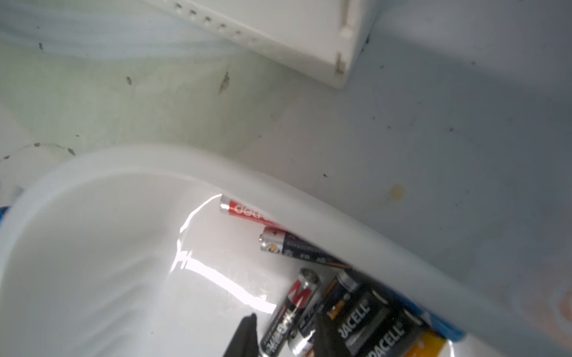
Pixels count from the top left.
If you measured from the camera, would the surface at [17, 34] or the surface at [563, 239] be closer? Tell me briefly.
The surface at [563, 239], I think.
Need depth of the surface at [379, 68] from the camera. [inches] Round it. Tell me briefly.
Maybe 4 inches.
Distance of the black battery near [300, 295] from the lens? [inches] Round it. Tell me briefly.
About 4 inches.
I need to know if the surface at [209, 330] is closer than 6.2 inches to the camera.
yes
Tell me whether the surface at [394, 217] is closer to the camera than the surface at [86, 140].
yes
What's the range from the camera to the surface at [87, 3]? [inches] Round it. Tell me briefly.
Approximately 5 inches.
